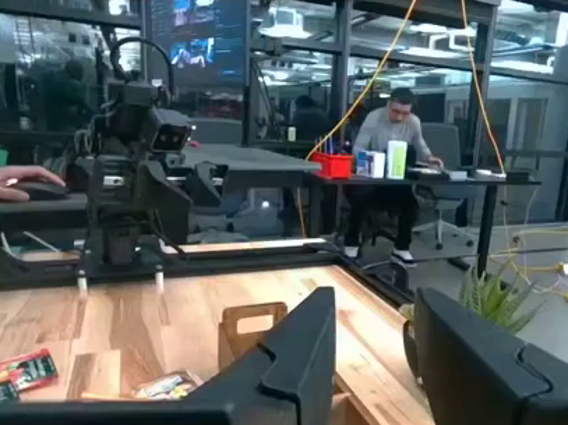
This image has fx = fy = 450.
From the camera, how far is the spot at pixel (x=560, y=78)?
14.8 feet
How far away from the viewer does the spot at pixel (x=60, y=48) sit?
11.9 feet
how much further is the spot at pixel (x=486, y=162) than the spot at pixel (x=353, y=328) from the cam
12.7 feet
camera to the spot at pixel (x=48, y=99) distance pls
12.0 feet
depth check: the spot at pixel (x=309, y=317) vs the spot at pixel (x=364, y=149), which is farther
The spot at pixel (x=364, y=149)
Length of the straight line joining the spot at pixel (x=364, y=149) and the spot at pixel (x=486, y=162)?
7.4 feet
